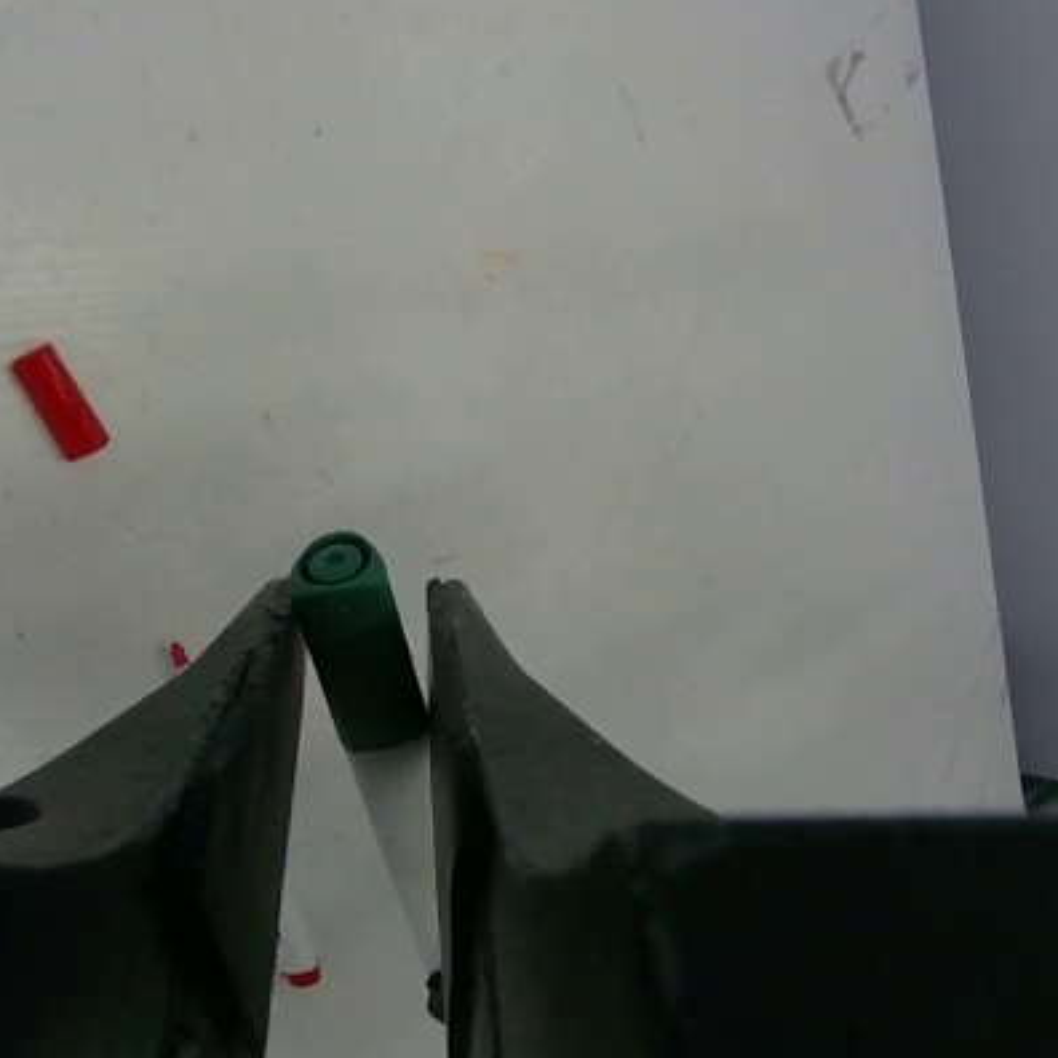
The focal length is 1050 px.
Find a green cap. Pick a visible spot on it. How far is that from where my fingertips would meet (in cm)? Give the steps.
Where the fingertips would meet: at (378, 600), depth ≈ 14.8 cm
Green cap: at (340, 586), depth ≈ 13.5 cm
Forward = object depth − fingertip depth = 13.5 − 14.8 = -1.3 cm
Right of the fingertips ≈ -0.4 cm
Down from the fingertips ≈ -0.4 cm
Distance = √(forward² + right² + down²) = √((-1.3)² + (-0.4)² + (-0.4)²) = 1.4 cm
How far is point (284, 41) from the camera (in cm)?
32.6
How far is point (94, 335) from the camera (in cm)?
28.5
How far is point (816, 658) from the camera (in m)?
0.49
